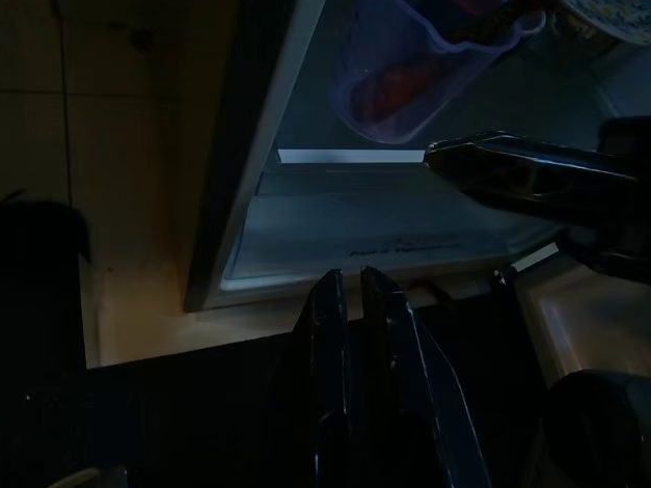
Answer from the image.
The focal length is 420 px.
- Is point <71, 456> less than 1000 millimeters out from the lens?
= Yes.
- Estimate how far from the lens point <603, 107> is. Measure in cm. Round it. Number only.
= 49
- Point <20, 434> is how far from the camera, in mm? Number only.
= 404
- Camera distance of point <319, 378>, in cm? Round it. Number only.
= 7
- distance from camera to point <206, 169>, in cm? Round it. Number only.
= 27
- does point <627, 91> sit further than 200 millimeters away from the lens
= Yes.
